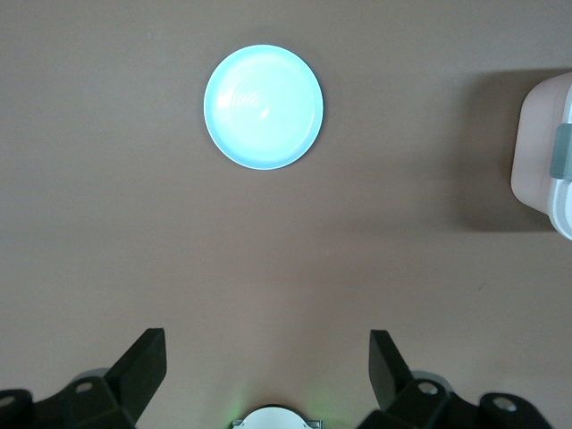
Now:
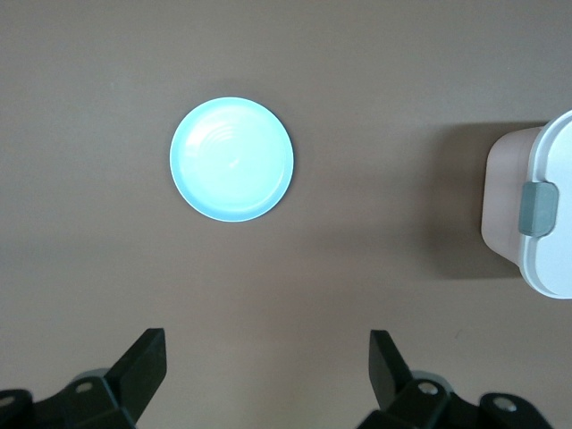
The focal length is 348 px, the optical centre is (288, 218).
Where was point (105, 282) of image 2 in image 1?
[143, 227]
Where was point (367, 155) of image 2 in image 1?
[397, 105]
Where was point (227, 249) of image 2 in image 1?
[257, 197]
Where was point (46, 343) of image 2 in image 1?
[93, 282]
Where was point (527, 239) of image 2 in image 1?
[558, 183]
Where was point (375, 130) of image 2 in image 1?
[406, 78]
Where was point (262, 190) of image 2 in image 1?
[291, 139]
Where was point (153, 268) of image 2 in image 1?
[187, 214]
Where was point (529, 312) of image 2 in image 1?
[556, 267]
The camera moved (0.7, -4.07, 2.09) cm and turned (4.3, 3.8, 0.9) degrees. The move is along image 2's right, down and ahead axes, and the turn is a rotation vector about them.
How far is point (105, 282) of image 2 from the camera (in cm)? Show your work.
Match in image 1: (143, 227)
Lens distortion: small
With the camera's turn undone = (143, 227) rotated by (-4.3, -3.8, -0.9) degrees = (115, 256)
Shift in y = 256 − 282 = -26 px
Pixels from centre = 256 − 218 = 38 px
Depth = (focal length × move down − pixels from centre × move ahead) / shift = (348 × (-4.07) − 38 × 2.09) / (-26) = (-1416.36 − 79.42) / (-26) = -1495.78 / (-26) = 57.5 cm
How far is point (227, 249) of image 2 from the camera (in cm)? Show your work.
Match in image 1: (257, 197)
Lens distortion: small
With the camera's turn undone = (257, 197) rotated by (-4.3, -3.8, -0.9) degrees = (234, 224)
Shift in y = 224 − 249 = -25 px
Pixels from centre = 224 − 218 = 6 px
Depth = (focal length × move down − pixels from centre × move ahead) / shift = (348 × (-4.07) − 6 × 2.09) / (-25) = (-1416.36 − 12.54) / (-25) = -1428.9 / (-25) = 57.2 cm
